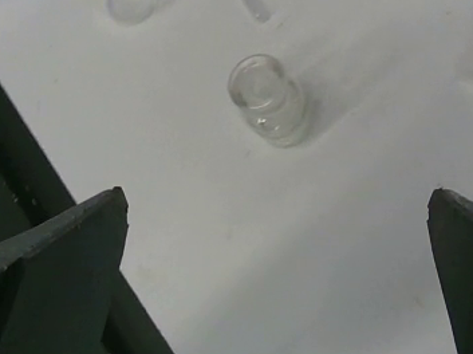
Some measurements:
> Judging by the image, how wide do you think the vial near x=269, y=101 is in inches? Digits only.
1.6
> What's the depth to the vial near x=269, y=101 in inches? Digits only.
12.7
